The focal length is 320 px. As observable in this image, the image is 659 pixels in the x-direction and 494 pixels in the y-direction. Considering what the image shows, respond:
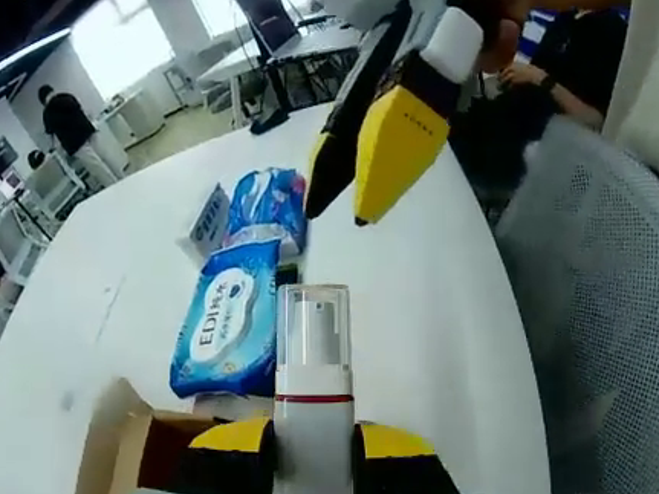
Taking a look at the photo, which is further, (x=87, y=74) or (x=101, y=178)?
(x=87, y=74)

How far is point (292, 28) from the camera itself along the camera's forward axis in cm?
94.4

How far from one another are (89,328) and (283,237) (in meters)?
0.38

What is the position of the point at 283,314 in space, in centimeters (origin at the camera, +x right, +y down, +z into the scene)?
(-1.6, 2.4, 11.3)

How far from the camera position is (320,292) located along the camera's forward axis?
11.7cm

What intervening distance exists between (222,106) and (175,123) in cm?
203.2

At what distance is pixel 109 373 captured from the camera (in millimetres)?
345

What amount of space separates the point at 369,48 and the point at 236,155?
55.2 centimetres

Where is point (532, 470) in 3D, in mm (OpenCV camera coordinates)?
(161, 166, 166)

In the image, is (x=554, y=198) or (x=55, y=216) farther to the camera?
(x=55, y=216)

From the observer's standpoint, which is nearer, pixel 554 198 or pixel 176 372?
pixel 554 198

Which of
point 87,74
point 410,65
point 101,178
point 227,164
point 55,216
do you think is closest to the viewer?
point 410,65

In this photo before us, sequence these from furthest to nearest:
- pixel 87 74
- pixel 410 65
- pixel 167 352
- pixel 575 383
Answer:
pixel 87 74
pixel 167 352
pixel 575 383
pixel 410 65

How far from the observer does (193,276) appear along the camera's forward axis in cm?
42.6

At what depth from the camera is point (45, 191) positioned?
2.04 meters

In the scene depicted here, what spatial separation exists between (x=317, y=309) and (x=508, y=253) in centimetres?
28.9

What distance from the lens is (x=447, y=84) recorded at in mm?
99

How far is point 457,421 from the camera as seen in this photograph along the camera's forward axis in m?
0.22

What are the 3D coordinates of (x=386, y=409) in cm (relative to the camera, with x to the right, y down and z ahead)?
(4.8, 13.4, 24.1)

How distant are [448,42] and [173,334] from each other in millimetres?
403

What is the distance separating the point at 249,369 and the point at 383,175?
8.44 inches

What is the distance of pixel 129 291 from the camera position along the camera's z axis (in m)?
0.45

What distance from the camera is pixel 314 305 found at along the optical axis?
0.374 feet
